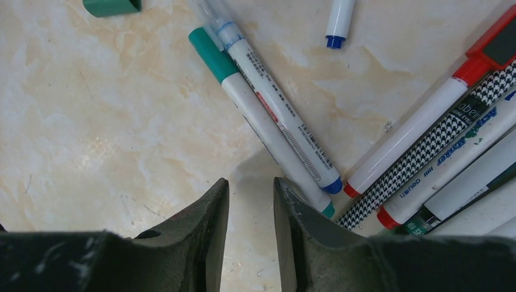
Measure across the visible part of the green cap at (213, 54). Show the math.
Actual span ≈ 3.0 cm
Edge pixels: (195, 29), (228, 75)
Span in the image = √((228 - 195)² + (75 - 29)²) = 57 px
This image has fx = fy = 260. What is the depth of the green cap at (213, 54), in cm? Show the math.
Depth = focal length × actual span / span in the image = 260 × 3.0 / 57 = 13.7 cm
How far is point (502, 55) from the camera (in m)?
0.10
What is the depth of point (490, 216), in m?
0.12
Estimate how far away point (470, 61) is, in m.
0.11
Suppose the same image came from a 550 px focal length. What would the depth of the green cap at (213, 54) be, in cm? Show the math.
Depth = focal length × actual span / span in the image = 550 × 3.0 / 57 = 28.9 cm
